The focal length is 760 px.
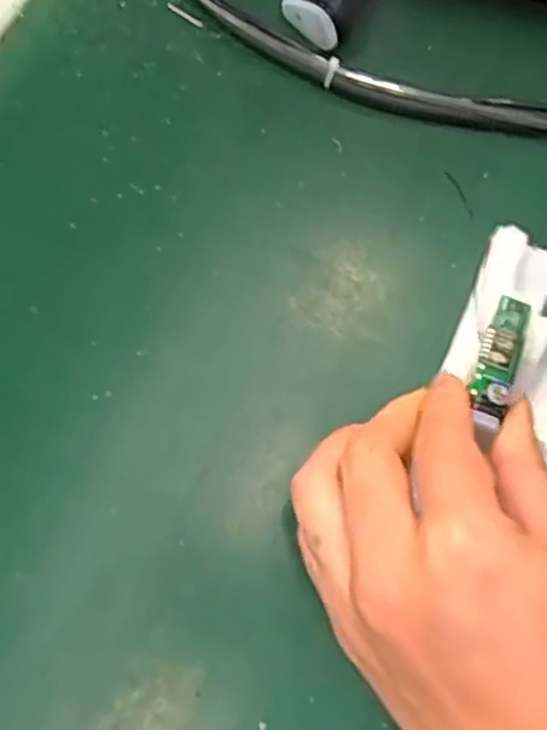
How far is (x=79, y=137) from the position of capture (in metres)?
0.341

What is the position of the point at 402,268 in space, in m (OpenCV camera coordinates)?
(0.056, -0.043, 0.334)

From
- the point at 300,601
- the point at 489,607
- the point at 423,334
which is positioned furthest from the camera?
the point at 423,334

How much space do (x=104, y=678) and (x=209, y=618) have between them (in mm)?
40

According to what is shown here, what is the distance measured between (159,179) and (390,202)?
0.344ft

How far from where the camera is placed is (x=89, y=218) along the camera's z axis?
1.078ft

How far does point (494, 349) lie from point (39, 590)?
0.184 metres

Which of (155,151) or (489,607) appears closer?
(489,607)

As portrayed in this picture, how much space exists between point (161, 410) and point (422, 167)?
0.165m

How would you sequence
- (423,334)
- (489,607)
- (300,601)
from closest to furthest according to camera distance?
(489,607), (300,601), (423,334)

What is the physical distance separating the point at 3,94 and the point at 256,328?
0.543 ft

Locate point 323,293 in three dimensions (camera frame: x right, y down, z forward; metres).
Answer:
(0.021, -0.031, 0.327)

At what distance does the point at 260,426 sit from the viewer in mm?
303

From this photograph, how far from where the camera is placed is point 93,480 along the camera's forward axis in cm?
29.0

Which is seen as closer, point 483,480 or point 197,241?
point 483,480

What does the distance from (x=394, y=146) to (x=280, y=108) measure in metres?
0.057

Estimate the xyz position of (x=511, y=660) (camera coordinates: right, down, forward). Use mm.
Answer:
(62, 76, 209)

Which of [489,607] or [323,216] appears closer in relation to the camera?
[489,607]

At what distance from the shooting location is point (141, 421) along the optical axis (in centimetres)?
30.0

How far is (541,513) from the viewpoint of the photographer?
25.2cm

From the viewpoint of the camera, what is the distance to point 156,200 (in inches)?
13.14

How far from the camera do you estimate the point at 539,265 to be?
0.328 m

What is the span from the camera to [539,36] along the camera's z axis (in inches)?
14.71
